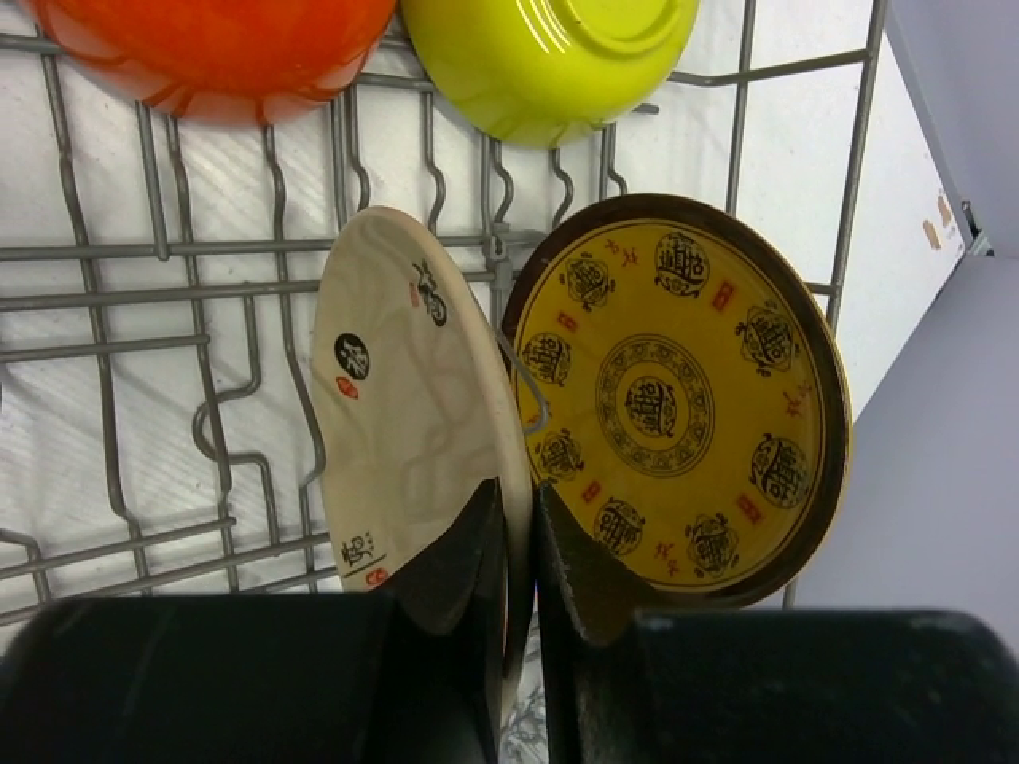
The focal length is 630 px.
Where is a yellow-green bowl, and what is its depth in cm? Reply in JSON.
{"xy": [538, 72], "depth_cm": 20.0}
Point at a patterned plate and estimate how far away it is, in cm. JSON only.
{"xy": [677, 349], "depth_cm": 22.1}
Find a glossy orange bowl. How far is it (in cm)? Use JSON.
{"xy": [228, 62], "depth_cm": 15.9}
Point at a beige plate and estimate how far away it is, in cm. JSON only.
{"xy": [416, 409], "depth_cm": 19.8}
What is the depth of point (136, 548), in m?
0.219
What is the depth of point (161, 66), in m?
0.157
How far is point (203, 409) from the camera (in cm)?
22.0
